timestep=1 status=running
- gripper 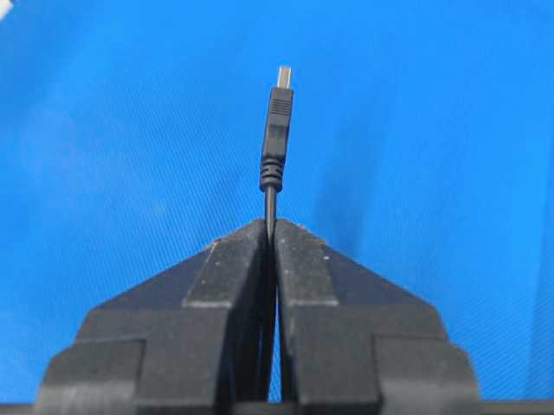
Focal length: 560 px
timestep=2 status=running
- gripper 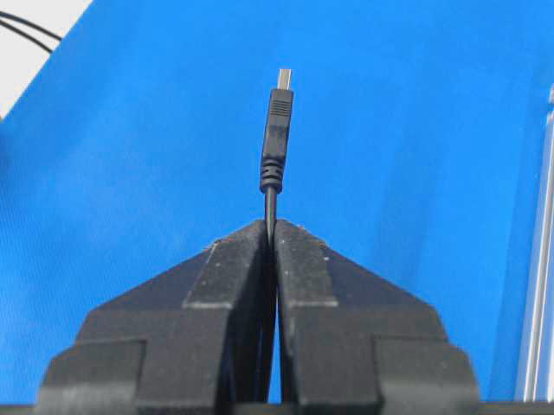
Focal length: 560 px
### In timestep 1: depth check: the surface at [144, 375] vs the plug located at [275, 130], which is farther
The plug located at [275, 130].

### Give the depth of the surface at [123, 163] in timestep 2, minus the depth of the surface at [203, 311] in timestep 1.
194 mm.

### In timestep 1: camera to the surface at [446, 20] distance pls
274 mm.

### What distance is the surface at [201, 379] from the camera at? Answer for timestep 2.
66 mm.

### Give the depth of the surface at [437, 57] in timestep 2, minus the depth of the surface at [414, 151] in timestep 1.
81 mm.

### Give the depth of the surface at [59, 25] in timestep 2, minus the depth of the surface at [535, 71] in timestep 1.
71 mm.

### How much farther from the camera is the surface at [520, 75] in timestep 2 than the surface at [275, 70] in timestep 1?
57 mm.

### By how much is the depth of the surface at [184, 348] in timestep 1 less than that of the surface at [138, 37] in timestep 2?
245 mm.

